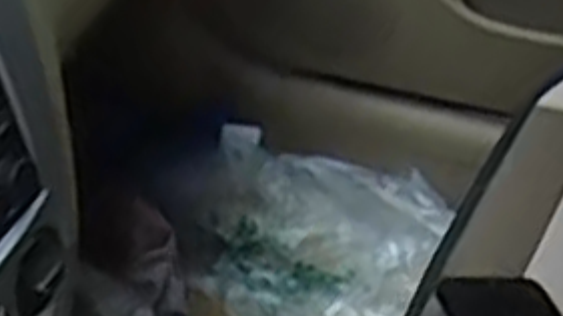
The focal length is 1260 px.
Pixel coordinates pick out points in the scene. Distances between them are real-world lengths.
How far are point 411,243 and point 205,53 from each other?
29.5 cm

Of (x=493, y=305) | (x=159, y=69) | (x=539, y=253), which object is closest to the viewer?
(x=493, y=305)

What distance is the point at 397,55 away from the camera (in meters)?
1.260

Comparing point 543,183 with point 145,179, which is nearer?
point 543,183

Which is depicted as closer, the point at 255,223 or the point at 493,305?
the point at 493,305

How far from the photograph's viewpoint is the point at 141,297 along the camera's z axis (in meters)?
1.163

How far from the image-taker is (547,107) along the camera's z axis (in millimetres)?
1012

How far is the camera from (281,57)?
1325mm

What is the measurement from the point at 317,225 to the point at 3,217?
2.254ft

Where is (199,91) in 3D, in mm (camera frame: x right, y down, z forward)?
(-89, -73, 1358)

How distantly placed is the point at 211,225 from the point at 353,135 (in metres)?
0.179

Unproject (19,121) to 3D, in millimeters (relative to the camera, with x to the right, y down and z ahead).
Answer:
(-140, -20, 665)

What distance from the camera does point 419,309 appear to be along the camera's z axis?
0.855 metres

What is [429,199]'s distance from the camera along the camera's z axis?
1.269 meters

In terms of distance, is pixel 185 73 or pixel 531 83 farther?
pixel 185 73

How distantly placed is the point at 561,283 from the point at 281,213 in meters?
0.432

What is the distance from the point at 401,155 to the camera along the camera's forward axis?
52.50 inches

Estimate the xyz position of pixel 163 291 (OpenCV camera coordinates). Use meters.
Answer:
(-0.111, 0.125, 1.179)

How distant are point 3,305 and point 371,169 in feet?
2.276

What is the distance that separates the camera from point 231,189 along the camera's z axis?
1.375 m

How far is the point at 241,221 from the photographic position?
53.41 inches

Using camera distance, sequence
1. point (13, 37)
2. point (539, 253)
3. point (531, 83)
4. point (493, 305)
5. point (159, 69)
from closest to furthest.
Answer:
point (13, 37)
point (493, 305)
point (539, 253)
point (531, 83)
point (159, 69)

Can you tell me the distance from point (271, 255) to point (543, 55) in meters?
0.351
